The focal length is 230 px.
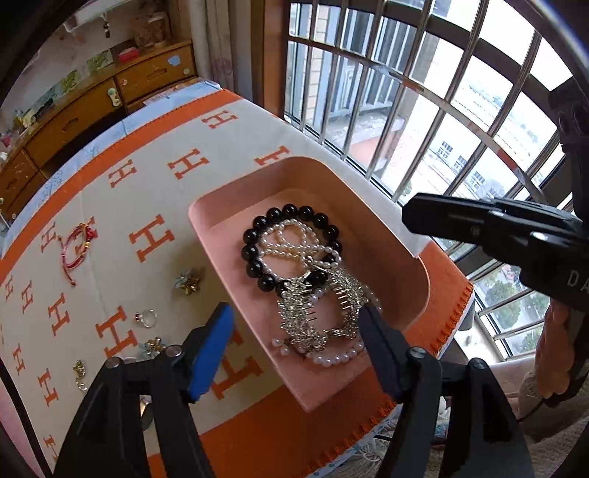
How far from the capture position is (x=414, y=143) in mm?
476

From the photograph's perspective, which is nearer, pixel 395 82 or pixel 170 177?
pixel 170 177

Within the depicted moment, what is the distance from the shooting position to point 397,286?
0.585 ft

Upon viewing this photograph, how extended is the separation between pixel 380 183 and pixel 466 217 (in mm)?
662

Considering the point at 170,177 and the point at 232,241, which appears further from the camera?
the point at 170,177

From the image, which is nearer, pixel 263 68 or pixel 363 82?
pixel 363 82

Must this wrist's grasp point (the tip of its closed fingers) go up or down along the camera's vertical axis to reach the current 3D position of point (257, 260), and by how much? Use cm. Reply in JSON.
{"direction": "up", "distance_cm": 2.5}

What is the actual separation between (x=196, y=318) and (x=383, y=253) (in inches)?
6.66

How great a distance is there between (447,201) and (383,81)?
0.55m

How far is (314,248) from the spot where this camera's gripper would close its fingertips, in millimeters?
76

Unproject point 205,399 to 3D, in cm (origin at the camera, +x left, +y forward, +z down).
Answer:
(7.0, 14.4, 12.1)

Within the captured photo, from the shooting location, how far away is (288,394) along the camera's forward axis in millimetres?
151

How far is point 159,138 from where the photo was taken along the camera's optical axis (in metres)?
0.28

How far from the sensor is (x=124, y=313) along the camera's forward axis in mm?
167

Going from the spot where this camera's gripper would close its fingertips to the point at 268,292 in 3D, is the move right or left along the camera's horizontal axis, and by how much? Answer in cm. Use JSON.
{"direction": "left", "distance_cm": 2.0}

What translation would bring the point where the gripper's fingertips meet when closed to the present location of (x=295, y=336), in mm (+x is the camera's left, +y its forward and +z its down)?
(-2, 30, 30)

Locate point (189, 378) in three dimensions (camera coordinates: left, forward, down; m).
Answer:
(0.036, 0.064, 0.045)

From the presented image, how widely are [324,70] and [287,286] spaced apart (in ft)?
2.57

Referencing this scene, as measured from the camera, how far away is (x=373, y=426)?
0.437 feet

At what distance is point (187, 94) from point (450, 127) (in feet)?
1.90

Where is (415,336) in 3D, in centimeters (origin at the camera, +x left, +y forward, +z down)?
(-11.2, 17.4, 8.0)

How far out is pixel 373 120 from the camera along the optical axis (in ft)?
1.80

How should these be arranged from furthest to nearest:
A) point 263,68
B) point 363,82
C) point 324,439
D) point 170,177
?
1. point 263,68
2. point 363,82
3. point 170,177
4. point 324,439

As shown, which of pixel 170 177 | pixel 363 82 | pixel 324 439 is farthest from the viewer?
pixel 363 82

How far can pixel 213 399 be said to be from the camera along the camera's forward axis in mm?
144

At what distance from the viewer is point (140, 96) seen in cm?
60.4

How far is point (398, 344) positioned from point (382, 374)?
0.01m
